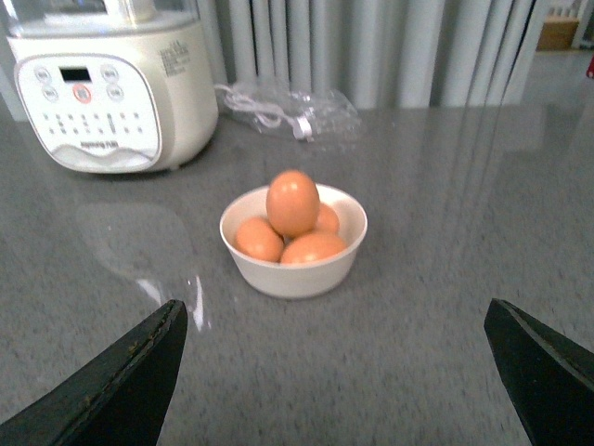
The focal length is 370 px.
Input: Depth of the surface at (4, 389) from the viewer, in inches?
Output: 9.3
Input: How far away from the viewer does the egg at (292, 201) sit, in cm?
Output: 27.5
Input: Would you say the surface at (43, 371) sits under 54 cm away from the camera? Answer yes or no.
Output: yes
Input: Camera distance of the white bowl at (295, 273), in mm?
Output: 262
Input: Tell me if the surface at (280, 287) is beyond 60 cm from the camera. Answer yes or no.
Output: no
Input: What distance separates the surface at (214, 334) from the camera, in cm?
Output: 26.8
